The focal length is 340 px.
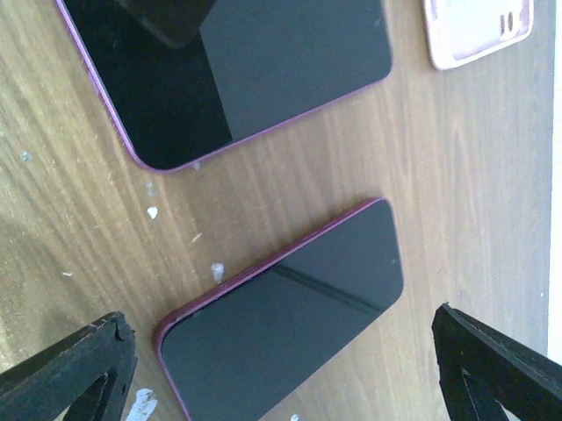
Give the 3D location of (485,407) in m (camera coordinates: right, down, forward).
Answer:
(0.047, 0.046, 0.079)

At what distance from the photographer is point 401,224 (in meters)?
0.23

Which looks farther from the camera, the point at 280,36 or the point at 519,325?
the point at 519,325

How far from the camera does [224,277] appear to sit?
0.15m

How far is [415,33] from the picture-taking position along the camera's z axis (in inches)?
8.43

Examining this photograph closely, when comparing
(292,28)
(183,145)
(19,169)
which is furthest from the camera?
(292,28)

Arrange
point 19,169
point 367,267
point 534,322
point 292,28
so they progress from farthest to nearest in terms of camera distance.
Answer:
1. point 534,322
2. point 367,267
3. point 292,28
4. point 19,169

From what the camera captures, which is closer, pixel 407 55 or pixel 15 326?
pixel 15 326

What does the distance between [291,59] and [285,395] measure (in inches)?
6.37

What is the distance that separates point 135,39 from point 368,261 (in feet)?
0.51

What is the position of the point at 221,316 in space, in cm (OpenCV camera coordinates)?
(-2.6, 4.4, 14.5)

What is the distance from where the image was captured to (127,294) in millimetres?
126

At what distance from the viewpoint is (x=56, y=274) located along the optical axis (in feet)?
0.36

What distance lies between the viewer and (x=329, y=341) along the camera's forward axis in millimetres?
188

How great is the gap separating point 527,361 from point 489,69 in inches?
11.40

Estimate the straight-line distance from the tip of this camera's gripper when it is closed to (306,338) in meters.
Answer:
0.09

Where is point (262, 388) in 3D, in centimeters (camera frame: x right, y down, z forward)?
(-1.0, 8.5, 16.4)

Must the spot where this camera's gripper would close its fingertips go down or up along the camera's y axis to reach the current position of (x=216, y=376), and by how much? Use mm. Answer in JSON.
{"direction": "down", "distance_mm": 38}

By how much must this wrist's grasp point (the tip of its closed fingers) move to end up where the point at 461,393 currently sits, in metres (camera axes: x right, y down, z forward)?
(0.043, 0.011, -0.014)

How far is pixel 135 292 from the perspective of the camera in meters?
0.13

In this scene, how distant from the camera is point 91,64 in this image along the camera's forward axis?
10.5 cm

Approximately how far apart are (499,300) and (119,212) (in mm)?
385

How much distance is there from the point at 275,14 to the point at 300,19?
0.045 ft

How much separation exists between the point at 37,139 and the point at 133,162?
0.03 m

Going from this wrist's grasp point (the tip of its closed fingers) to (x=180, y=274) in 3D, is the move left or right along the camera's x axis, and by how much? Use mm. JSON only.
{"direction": "left", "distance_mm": 41}

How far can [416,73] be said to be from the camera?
21.9 cm

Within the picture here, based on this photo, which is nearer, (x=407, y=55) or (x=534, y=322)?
(x=407, y=55)
